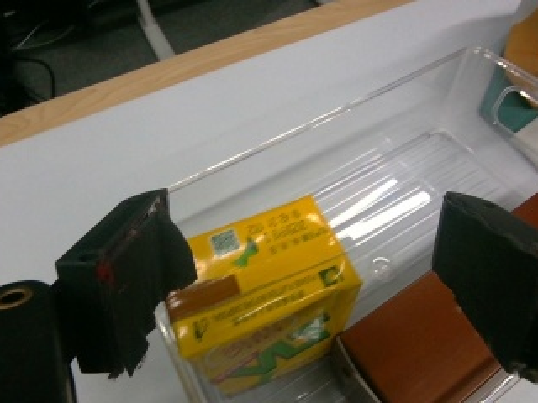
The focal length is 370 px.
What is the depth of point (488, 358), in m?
0.153
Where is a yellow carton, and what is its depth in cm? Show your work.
Pixel: (259, 316)
Edge pixels: (175, 330), (350, 264)
Size in the image = √((350 - 175)² + (330 - 264)²) = 187 px
Actual size ≈ 6.1 cm
Depth = focal length · actual size / size in the image = 370 · 6.1 / 187 = 12.1 cm
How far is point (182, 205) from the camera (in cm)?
28.3
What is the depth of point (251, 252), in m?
0.129
